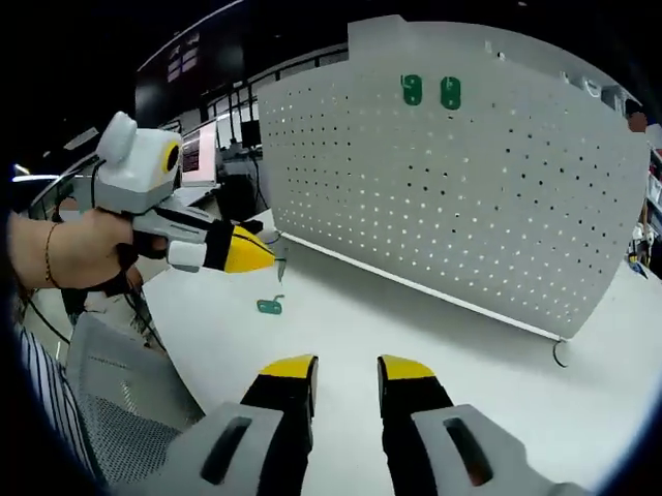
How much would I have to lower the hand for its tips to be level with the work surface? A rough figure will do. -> ~6 in
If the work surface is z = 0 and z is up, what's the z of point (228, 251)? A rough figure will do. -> ~7 in
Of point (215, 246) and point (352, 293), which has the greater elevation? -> point (215, 246)
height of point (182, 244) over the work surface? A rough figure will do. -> ~8 in
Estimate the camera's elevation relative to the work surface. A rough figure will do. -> ~11 in
